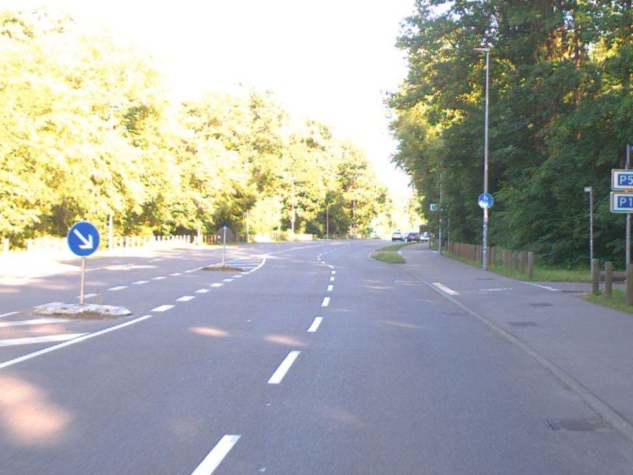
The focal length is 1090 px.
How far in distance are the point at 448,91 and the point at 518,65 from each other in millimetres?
6012

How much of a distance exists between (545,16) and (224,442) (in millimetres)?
38798

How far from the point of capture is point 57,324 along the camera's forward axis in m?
18.0

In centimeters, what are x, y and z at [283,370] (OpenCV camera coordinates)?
(-37, 145, 1260)

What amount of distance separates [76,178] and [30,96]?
15.8 ft

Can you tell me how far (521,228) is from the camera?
45305 millimetres

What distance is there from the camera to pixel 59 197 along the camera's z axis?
58119mm

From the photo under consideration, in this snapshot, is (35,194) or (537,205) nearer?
(537,205)

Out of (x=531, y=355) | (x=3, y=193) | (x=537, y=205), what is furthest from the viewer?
(x=3, y=193)

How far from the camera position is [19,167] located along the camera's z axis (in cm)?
5392

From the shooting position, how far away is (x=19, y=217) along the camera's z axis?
2079 inches

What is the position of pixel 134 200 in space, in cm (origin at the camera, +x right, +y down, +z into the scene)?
(-1162, -228, 7213)

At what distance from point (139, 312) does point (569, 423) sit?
41.1 ft

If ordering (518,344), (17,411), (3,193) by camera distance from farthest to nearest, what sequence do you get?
(3,193) > (518,344) > (17,411)

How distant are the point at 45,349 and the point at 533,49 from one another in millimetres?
36829

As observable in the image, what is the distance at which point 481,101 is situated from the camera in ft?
194

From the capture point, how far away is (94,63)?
73444 mm

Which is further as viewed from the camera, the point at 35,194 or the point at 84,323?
the point at 35,194

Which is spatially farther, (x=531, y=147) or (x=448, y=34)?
(x=448, y=34)

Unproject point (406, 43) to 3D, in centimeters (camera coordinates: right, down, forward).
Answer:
(452, -932, 5479)

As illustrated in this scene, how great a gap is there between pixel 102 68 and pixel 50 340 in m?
58.8

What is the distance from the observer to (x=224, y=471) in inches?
290

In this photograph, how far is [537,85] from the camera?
1815 inches
